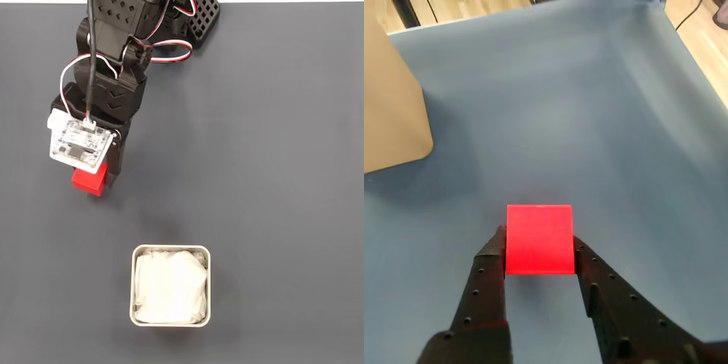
How far away from the viewer does point (463, 253) sit, in centimetres? Roughly is fine. Tell me briefly. Estimated at 17 centimeters.
Range to point (485, 216), in centimetres? Roughly is fine. Answer in a sentence. Its depth is about 18 centimeters.
Depth of point (485, 233) from the viewer, in centimetres? Roughly is fine. Tell me briefly. Estimated at 18 centimeters.
